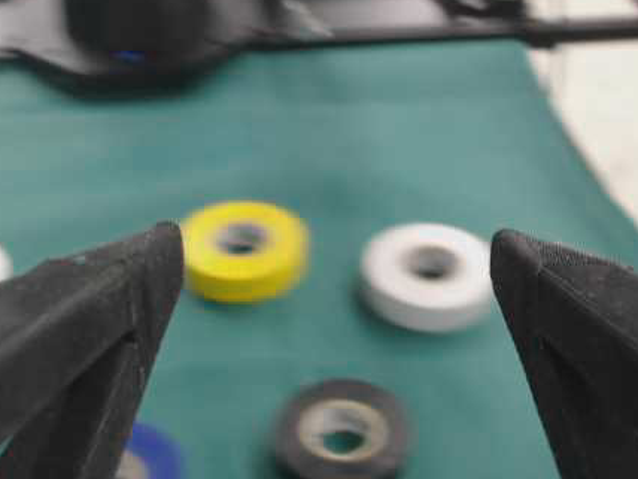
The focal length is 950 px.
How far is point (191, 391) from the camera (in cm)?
50.2
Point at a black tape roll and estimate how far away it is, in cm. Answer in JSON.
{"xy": [342, 433], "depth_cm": 47.8}
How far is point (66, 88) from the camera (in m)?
0.750
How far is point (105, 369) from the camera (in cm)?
14.0
